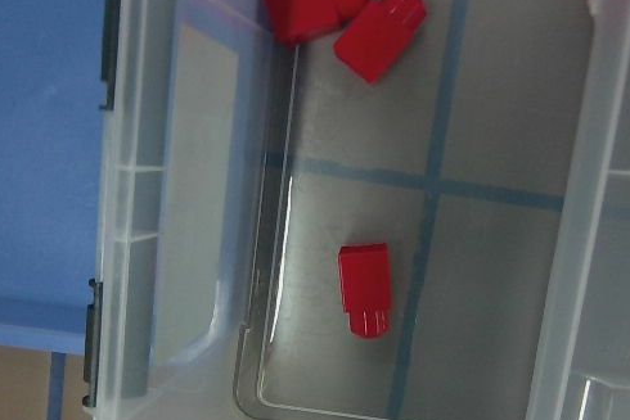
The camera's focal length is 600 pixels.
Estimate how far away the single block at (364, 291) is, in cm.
37.2
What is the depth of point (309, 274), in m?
0.404
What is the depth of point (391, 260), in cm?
40.3
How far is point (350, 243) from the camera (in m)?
0.400
